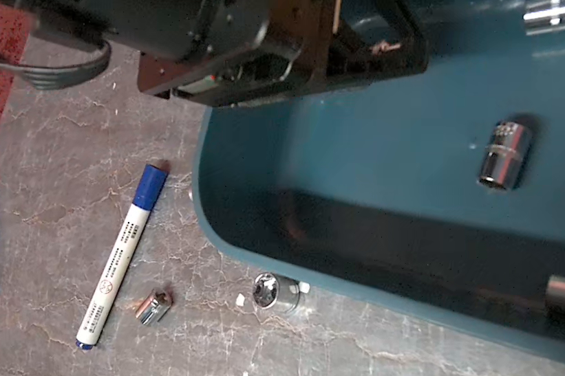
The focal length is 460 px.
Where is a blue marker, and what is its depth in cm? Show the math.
Pixel: (153, 178)
Opposite edges: (83, 349), (157, 167)
Span in pixels = sqrt((157 - 83)^2 + (349 - 167)^2) = 196 px
Real span: about 14.5 cm
Depth = focal length * real span / span in pixels = 460 * 14.5 / 196 = 34.0 cm
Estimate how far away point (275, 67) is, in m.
0.148
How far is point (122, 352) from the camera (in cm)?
35.1
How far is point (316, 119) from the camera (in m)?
0.289
